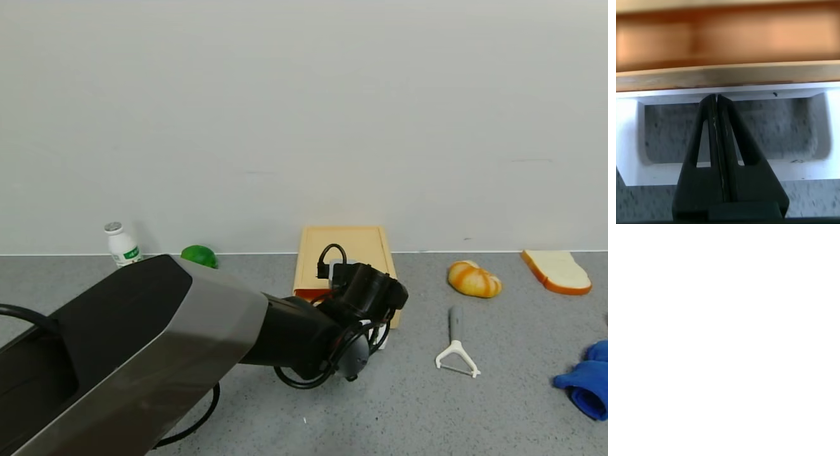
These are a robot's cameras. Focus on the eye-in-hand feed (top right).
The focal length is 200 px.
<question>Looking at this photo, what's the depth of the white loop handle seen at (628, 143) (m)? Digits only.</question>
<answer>0.110</answer>
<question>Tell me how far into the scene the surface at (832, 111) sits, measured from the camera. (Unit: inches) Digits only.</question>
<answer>4.9</answer>
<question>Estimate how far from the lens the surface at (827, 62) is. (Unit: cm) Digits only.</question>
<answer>9.1</answer>
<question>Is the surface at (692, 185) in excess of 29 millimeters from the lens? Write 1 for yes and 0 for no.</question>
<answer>1</answer>
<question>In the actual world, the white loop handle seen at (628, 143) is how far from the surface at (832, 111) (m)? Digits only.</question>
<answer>0.119</answer>
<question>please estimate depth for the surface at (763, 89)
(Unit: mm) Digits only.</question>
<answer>116</answer>
